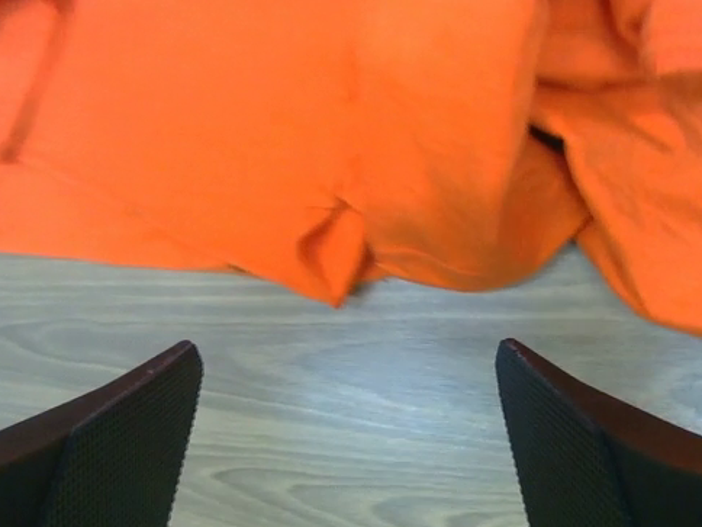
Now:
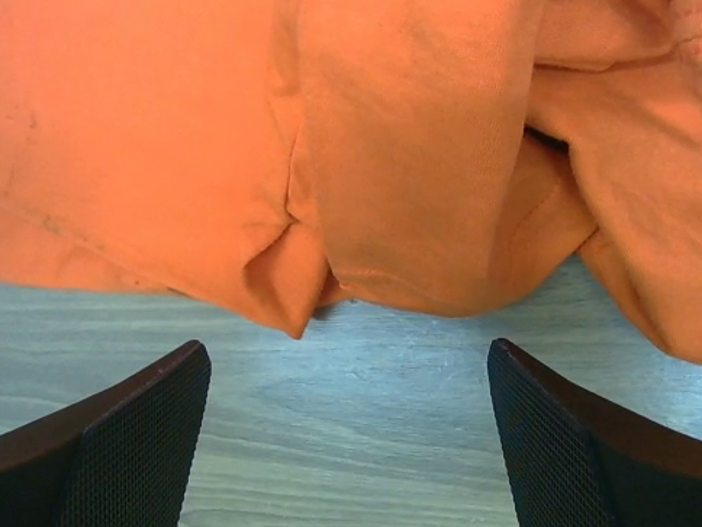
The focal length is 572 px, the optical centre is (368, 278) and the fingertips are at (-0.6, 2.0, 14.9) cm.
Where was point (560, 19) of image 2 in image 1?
[560, 47]
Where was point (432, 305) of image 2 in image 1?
[453, 279]
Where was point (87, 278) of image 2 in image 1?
[160, 257]
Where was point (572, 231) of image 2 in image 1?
[569, 218]
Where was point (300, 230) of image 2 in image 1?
[347, 215]
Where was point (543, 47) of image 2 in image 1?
[545, 66]
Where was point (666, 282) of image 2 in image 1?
[642, 255]
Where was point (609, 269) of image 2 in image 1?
[598, 249]
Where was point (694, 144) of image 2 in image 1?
[668, 149]
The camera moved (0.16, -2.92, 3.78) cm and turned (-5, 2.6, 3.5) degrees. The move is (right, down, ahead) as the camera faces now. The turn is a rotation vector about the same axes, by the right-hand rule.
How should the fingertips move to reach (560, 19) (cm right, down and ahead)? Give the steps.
Same point in image 1: (560, 47)
Lens distortion: small
With the camera's turn undone = (560, 47) rotated by (5, -2.6, -3.5) degrees = (522, -21)
Parallax in y = -21 - 19 = -40 px
Pixels from centre = -21 - 278 = -299 px
Depth = (focal length * move down - pixels from centre * move ahead) / parallax = (572 * (-2.92) - (-299) * 3.78) / (-40) = (-1670.24 - (-1130.22)) / (-40) = -540.02 / (-40) = 13.5 cm
Right of the camera = (x - centre x) * depth / focal length = (560 - 368) * 13.5 / 572 = 4.5 cm
Down from the camera = (y - centre y) * depth / focal length = (19 - 278) * 13.5 / 572 = -6.1 cm
From the fingertips = (right, down, depth) - fingertips = (4.5, -6.1, 13.5) - (-0.6, 2.0, 14.9) = (5.1, -8.1, -1.4) cm
Would the fingertips close on that exact spot? no
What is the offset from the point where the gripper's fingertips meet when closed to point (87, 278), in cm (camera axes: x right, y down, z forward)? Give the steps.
Same point in image 1: (160, 257)
Lens distortion: small
With the camera's turn undone = (160, 257) rotated by (5, -2.6, -3.5) degrees = (126, 220)
Parallax in y = 220 - 278 = -58 px
Pixels from centre = 220 - 278 = -58 px
Depth = (focal length * move down - pixels from centre * move ahead) / parallax = (572 * (-2.92) - (-58) * 3.78) / (-58) = (-1670.24 - (-219.24)) / (-58) = -1451 / (-58) = 25.0 cm
Right of the camera = (x - centre x) * depth / focal length = (87 - 368) * 25.0 / 572 = -12.3 cm
Down from the camera = (y - centre y) * depth / focal length = (278 - 278) * 25.0 / 572 = 0.0 cm
From the fingertips = (right, down, depth) - fingertips = (-12.3, 0.0, 25.0) - (-0.6, 2.0, 14.9) = (-11.7, -2.0, 10.1) cm
Would the fingertips close on that exact spot? no
